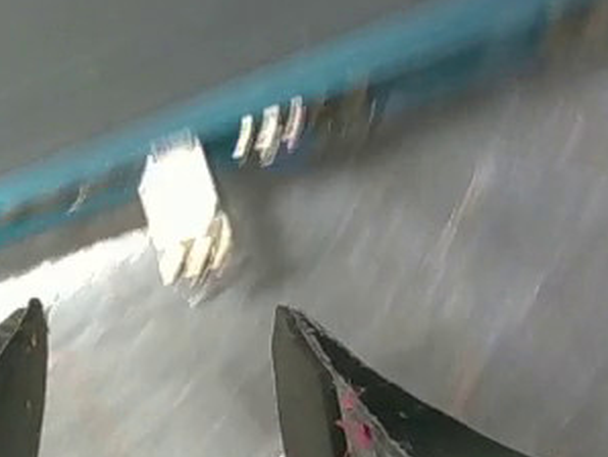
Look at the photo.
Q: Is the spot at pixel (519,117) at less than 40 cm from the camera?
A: yep
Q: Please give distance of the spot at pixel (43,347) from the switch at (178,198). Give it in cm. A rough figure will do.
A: Best guess: 5 cm.
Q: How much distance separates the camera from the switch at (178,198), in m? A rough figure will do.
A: That's 0.17 m.
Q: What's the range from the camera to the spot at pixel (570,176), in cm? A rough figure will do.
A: I'd estimate 20 cm.
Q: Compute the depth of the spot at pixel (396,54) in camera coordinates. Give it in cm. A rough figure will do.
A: Maybe 16 cm.
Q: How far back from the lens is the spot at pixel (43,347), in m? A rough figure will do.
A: Roughly 0.14 m.
